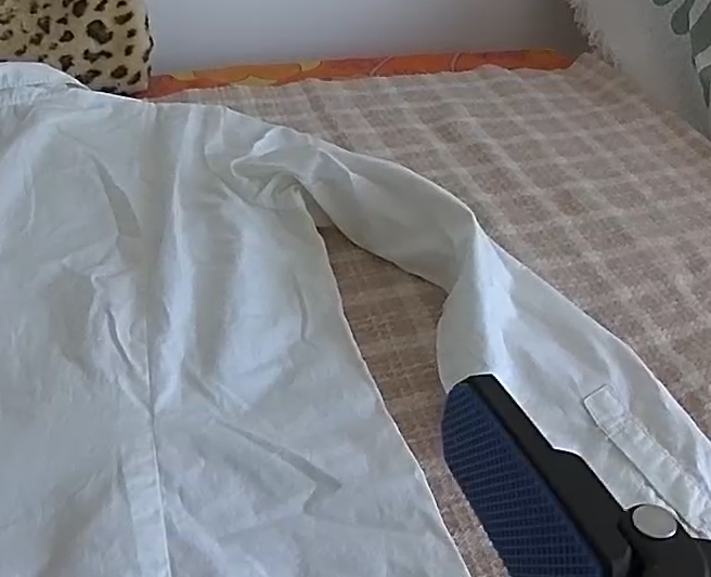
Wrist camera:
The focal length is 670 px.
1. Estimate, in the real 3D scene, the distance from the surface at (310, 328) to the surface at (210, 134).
200 mm
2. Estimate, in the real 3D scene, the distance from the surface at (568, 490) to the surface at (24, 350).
290 mm
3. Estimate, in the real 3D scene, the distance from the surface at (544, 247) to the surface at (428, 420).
154 mm
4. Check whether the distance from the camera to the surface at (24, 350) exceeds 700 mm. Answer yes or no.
No
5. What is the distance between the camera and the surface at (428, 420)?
314 mm
